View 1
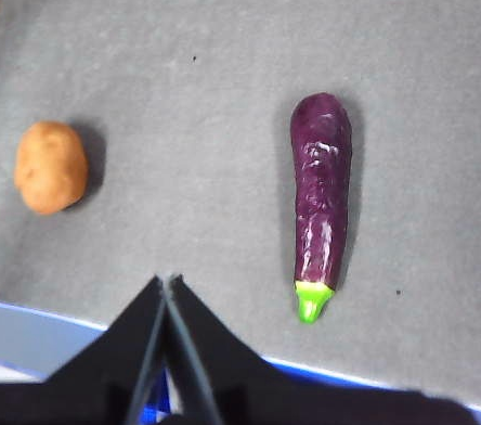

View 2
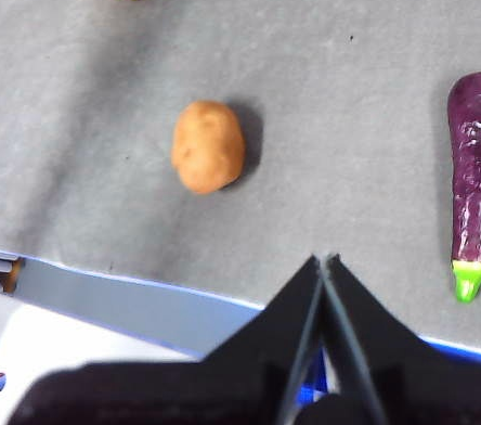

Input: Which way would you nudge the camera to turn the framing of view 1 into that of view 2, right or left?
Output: left
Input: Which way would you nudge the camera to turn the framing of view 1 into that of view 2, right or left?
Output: left
